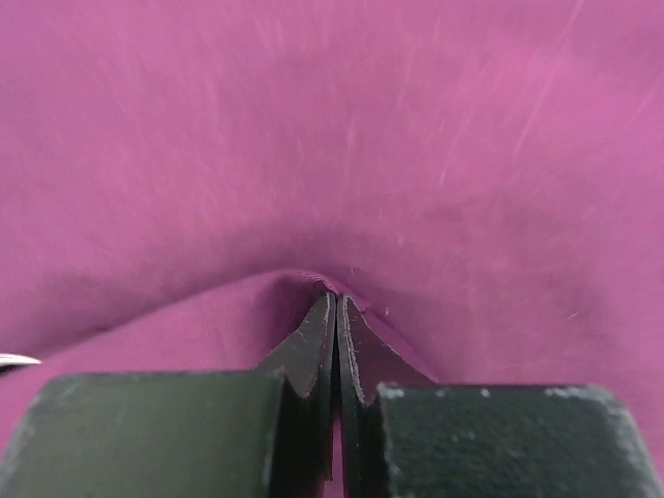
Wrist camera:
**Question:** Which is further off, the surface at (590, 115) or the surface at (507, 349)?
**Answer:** surface at (507, 349)

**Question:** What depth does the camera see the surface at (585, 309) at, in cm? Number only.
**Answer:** 15.3

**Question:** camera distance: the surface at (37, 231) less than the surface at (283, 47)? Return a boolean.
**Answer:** False

